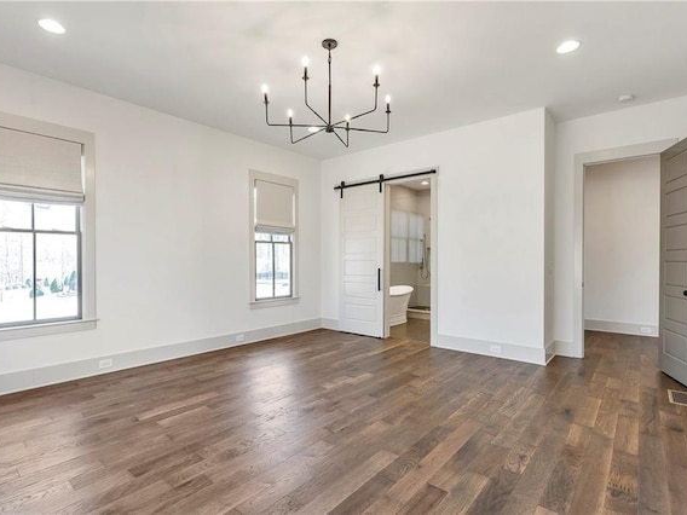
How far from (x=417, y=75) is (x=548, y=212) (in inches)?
97.7

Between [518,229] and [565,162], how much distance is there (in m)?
1.23

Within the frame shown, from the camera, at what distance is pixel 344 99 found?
423 centimetres

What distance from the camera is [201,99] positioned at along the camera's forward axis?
419cm

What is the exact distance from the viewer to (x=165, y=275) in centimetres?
460

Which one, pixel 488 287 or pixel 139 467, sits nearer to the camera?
pixel 139 467

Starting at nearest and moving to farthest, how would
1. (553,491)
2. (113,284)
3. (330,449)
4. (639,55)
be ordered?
(553,491), (330,449), (639,55), (113,284)

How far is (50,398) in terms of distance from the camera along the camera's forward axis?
3.33m

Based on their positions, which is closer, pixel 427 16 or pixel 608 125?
pixel 427 16

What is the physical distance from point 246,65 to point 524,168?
11.6ft

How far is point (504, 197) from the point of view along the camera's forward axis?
485 cm

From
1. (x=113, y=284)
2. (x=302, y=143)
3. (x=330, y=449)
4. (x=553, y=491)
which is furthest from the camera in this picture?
(x=302, y=143)

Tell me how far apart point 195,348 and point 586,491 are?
440 centimetres

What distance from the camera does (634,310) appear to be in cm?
639

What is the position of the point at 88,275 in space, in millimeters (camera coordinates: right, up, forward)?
(-2803, -193, 3919)

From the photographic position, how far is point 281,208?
240 inches

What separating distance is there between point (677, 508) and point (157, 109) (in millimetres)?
5712

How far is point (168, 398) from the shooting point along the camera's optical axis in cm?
336

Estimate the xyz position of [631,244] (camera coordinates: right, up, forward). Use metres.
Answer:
(4.97, 0.22, 6.44)

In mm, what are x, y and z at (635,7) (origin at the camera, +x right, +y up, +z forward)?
(2104, 1802, 2693)

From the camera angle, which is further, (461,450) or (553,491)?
(461,450)

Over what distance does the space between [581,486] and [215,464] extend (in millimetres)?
2170

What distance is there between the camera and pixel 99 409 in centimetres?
310
